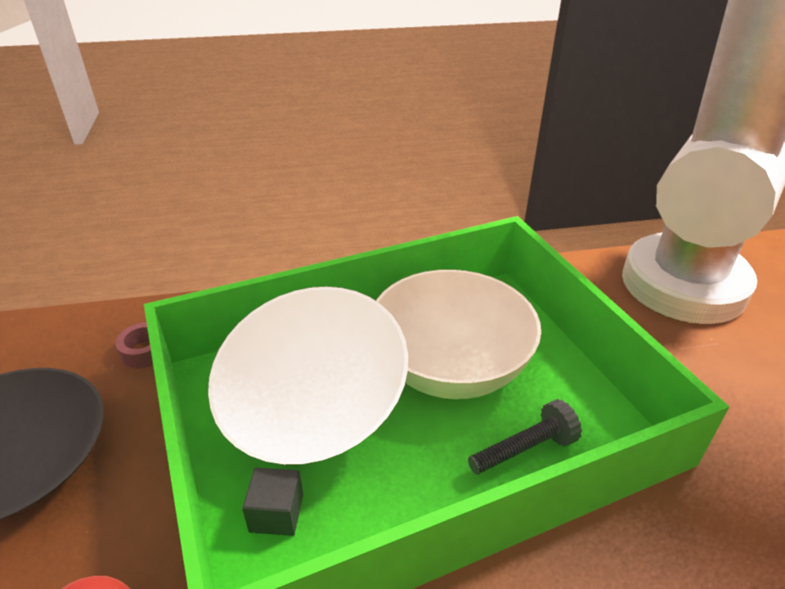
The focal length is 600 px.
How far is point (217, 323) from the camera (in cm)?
58.4
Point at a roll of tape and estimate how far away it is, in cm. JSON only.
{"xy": [132, 340], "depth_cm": 60.8}
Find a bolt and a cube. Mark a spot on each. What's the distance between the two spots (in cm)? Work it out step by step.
Bolt: pixel (550, 427), depth: about 49.8 cm
Cube: pixel (273, 501), depth: about 43.3 cm
Difference in the image plane: about 22.1 cm
Depth difference = 49.8 - 43.3 = 6.5 cm
Total distance = sqrt(difference in the image plane^2 + depth difference^2) = sqrt(22.1^2 + 6.5^2) = 23.0 cm
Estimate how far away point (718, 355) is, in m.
0.606
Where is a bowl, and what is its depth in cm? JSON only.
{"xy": [462, 331], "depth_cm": 61.6}
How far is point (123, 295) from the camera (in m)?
2.046
